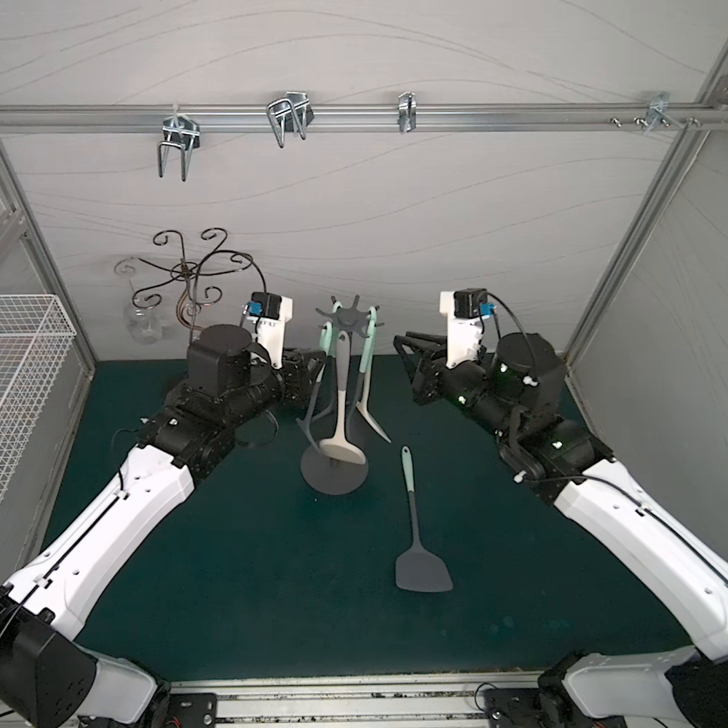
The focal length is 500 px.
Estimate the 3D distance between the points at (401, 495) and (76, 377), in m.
0.820
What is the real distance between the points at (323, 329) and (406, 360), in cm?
13.2
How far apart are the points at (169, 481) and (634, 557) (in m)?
0.448
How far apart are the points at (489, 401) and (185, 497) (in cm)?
35.1
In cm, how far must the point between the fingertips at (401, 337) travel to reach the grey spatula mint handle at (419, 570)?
43.4
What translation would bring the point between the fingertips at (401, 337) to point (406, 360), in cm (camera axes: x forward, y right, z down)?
-2.3, 0.3, 3.4
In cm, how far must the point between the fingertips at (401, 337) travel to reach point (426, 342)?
6.3
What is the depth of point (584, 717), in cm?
63.9
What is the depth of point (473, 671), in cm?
79.8
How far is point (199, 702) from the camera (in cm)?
76.3
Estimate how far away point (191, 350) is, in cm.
53.5
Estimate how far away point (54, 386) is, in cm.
75.8
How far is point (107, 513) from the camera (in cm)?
46.4
